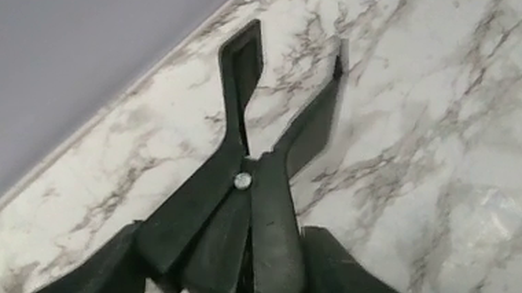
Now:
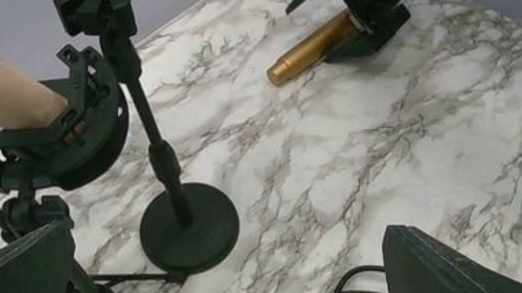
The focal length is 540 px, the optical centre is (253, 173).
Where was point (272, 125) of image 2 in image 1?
[420, 165]
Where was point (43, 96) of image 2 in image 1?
out of view
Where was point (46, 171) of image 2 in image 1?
moved
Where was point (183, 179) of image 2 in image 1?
hidden
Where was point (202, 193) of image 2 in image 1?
hidden
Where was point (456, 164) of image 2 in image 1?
out of view
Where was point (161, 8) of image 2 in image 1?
out of view
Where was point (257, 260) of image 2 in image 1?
out of view
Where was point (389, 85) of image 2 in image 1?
out of view
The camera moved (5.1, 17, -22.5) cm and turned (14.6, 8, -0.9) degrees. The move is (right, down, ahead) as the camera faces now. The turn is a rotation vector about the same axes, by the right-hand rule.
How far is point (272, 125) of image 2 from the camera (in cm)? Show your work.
In image 1: (420, 165)
Lens distortion: small
Without the rotation = (420, 165) rotated by (-14.6, -8, 0.9) degrees = (343, 305)
Parallax in y = 305 - 125 = 180 px
Pixels from centre = 305 - 173 = 132 px
Depth = (focal length × move down - pixels from centre × move ahead) / parallax = (540 × 17 - 132 × (-22.5)) / 180 = (9180 - (-2970)) / 180 = 12150 / 180 = 67.5 cm
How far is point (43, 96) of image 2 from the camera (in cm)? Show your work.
In image 1: out of view, so can't triangulate
Depth ≈ 30.1 cm
